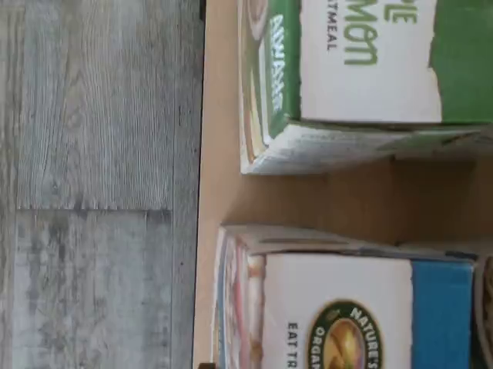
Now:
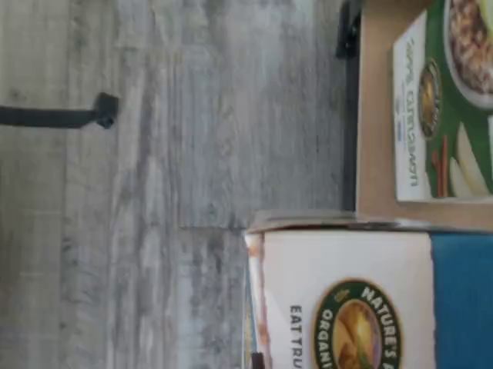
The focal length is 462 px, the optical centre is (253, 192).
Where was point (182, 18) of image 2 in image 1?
out of view
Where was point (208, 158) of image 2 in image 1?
[52, 130]
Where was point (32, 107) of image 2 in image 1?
out of view
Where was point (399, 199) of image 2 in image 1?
[242, 172]
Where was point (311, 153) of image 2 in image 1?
[172, 126]
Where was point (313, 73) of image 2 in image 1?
[175, 37]
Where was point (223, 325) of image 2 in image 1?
[65, 320]
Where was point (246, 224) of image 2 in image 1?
[96, 205]
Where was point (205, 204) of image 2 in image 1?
[47, 183]
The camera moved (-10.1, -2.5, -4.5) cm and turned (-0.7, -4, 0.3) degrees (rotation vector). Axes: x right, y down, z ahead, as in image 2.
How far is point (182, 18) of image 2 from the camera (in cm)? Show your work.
In image 1: out of view, so can't triangulate
Estimated depth ~ 46.9 cm
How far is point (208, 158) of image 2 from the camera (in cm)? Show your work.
In image 1: (52, 130)
Lens distortion: small
Corrected for the turn = (52, 130) rotated by (0.7, 4, -0.3) degrees = (89, 127)
Parallax in x = 89 - 208 = -119 px
Pixels from centre = 89 - 253 = -164 px
Depth = (focal length * move right - pixels from centre * move ahead) / parallax = (462 * (-10.1) - (-164) * (-4.5)) / (-119) = (-4666.2 - 738) / (-119) = -5404.2 / (-119) = 45.4 cm
